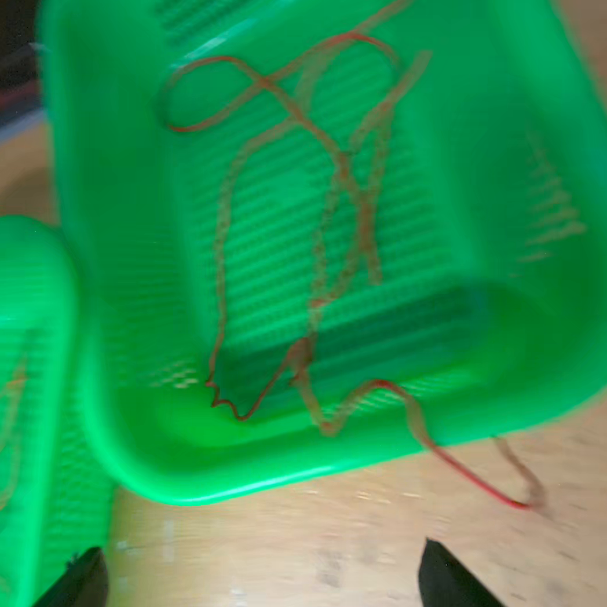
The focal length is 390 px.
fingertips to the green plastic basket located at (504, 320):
Right by 139 mm, up by 0 mm, forward by 136 mm.
